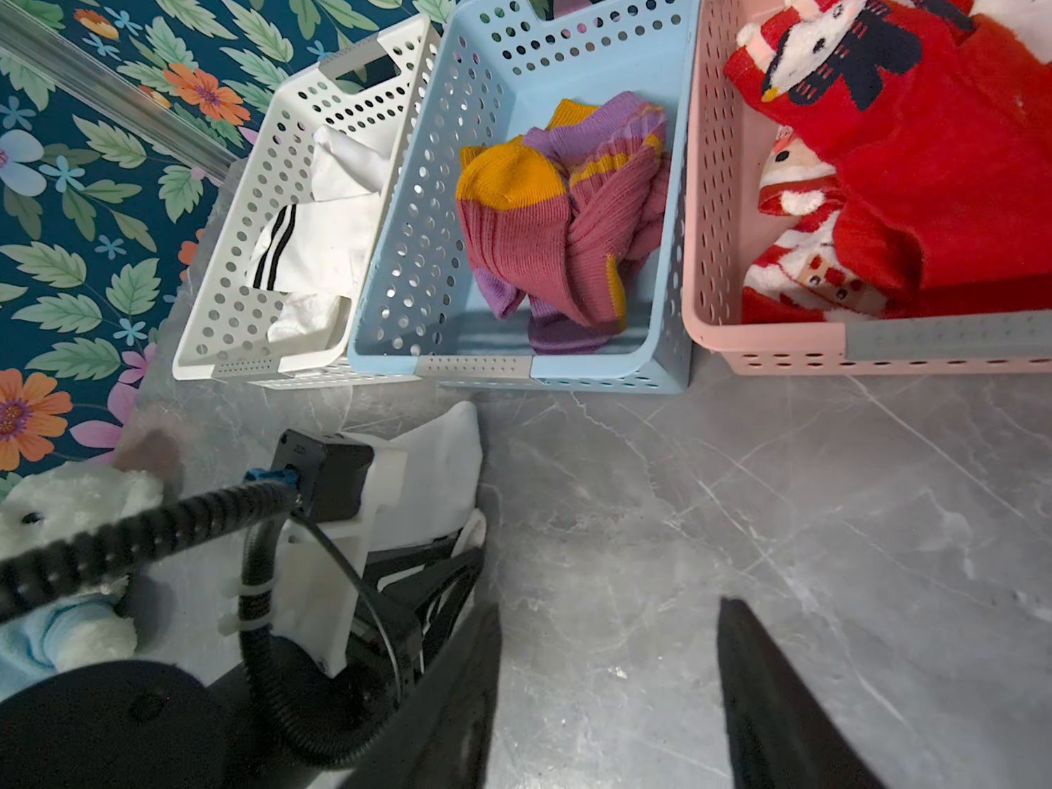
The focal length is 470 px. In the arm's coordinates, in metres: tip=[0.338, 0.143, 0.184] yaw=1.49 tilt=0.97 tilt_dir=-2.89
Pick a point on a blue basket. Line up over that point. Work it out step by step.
Blue basket: pixel (514, 61)
Going straight down, the gripper lands at: (744, 604)
Gap right in the picture ≈ -0.139 m
Gap up in the picture ≈ 0.394 m
Picture right, in the arm's axes = (cos(yaw), sin(yaw)) = (cos(1.49), sin(1.49)) = (0.081, 0.997)
Picture up, in the arm's axes = (-sin(yaw), cos(yaw)) = (-0.997, 0.081)
Move = gap right · picture right + gap up · picture up = -0.139 · (0.081, 0.997) + 0.394 · (-0.997, 0.081) = (-0.404, -0.107) m
Goal = tip + move = (0.338, 0.143) + (-0.404, -0.107) = (-0.066, 0.036) m
Length of the move = √((-0.404)² + (-0.107)²) = 0.418 m
Lined up before moving (within 0.02 m)? 0.418 ≥ 0.02, so no
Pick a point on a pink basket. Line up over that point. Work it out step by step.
Pink basket: pixel (776, 349)
Going straight down, the gripper lands at: (744, 604)
Gap right in the picture ≈ 0.037 m
Gap up in the picture ≈ 0.089 m
Picture right, in the arm's axes = (cos(yaw), sin(yaw)) = (cos(1.49), sin(1.49)) = (0.081, 0.997)
Picture up, in the arm's axes = (-sin(yaw), cos(yaw)) = (-0.997, 0.081)
Move = gap right · picture right + gap up · picture up = 0.037 · (0.081, 0.997) + 0.089 · (-0.997, 0.081) = (-0.086, 0.044) m
Goal = tip + move = (0.338, 0.143) + (-0.086, 0.044) = (0.252, 0.187) m
Length of the move = √((-0.086)² + 0.044²) = 0.097 m
Lined up before moving (within 0.02 m)? 0.097 ≥ 0.02, so no
